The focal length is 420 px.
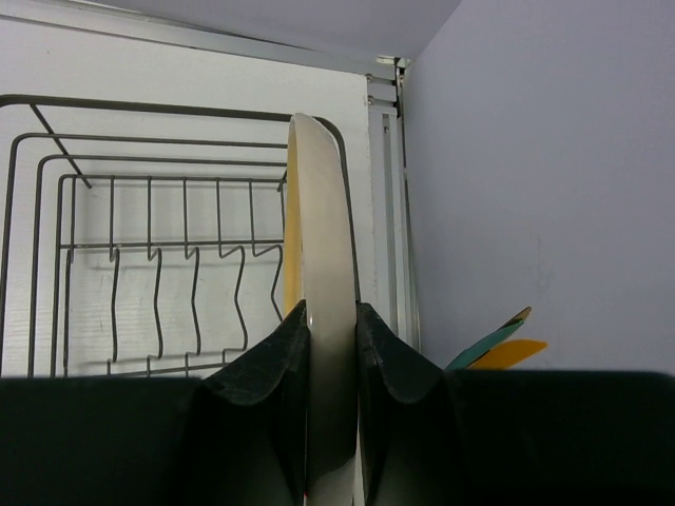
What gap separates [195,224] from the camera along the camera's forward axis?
0.395 metres

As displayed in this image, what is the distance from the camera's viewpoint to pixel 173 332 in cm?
37.1

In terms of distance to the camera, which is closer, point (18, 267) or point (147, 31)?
point (18, 267)

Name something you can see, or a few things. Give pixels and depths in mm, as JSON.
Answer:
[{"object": "cream plate", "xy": [315, 200], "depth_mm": 126}]

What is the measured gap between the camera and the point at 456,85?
428 mm

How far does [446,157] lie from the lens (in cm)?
44.3

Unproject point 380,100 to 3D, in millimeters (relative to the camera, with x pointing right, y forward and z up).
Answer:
(57, 507, 184)

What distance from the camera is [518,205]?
1.119 feet

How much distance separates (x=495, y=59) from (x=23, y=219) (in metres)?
0.437

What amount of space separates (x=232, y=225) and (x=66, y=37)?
0.240 metres

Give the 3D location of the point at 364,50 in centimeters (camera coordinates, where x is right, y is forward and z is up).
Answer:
(3.6, 48.8, 23.8)

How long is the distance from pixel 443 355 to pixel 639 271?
0.758 feet

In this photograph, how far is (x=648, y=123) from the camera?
0.783 feet

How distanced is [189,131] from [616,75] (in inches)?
13.99

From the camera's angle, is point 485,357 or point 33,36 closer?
point 485,357

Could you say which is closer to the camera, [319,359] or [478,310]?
[319,359]

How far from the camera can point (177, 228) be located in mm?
390

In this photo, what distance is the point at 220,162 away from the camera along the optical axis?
16.14 inches
